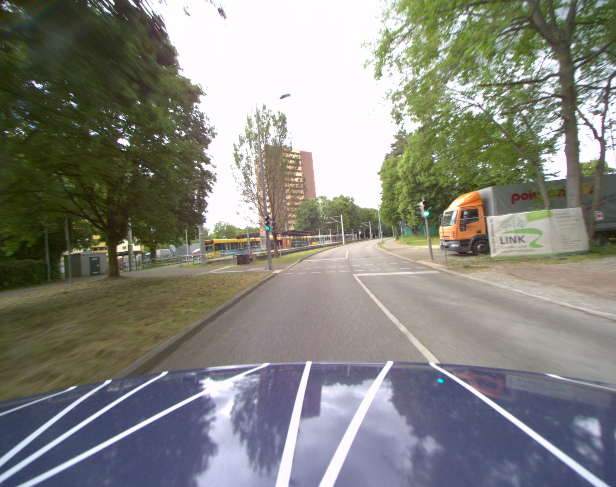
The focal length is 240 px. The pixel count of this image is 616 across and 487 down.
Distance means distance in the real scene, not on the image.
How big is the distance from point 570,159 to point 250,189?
19785 mm

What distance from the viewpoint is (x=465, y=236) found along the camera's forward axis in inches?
484

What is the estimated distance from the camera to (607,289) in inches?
208

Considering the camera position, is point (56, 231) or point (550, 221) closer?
point (550, 221)

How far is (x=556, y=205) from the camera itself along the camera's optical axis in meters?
11.4

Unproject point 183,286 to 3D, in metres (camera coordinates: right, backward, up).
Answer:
(-4.75, -9.15, -1.62)

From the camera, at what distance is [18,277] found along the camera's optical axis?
515 inches

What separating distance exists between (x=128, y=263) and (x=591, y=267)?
30081 millimetres

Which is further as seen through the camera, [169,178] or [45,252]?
[45,252]

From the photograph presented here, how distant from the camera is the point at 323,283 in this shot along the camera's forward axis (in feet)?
29.0

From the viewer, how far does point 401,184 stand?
30.9m

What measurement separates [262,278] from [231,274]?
12.4 feet

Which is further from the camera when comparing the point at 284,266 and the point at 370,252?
the point at 370,252

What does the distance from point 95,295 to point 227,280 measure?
4421 millimetres

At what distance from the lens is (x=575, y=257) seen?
28.8ft

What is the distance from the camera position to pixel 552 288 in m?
5.92

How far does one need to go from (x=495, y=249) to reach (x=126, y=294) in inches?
542

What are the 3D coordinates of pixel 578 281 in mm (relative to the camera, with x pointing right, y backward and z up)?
(6812, -6011, -960)

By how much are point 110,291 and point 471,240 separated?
16260 mm

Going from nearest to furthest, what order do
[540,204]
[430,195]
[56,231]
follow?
[540,204]
[56,231]
[430,195]

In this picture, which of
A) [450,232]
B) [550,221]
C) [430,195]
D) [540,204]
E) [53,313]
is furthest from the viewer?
[430,195]

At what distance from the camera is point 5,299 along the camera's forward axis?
10.0 metres

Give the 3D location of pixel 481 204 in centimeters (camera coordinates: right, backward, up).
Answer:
(886, -1215, 197)
